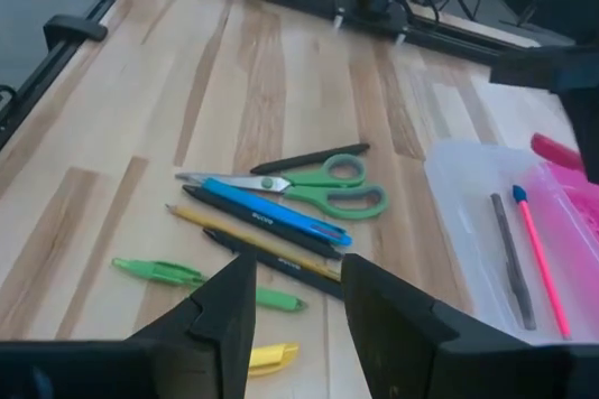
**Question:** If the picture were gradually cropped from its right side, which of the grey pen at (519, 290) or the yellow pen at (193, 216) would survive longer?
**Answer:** The yellow pen.

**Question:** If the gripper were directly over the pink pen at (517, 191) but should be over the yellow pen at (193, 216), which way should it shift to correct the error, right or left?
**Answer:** Left.

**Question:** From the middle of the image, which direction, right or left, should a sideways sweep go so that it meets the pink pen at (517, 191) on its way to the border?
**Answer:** Right.

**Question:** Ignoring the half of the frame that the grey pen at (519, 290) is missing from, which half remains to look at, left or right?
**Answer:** Right.

